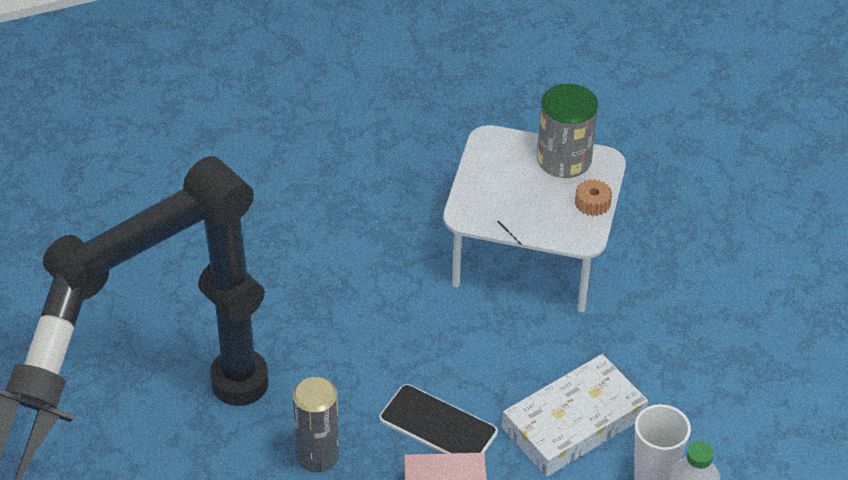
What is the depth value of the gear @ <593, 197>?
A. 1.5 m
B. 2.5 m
B.
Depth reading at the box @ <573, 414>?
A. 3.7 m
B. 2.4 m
B.
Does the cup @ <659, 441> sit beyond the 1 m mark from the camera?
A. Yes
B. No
A.
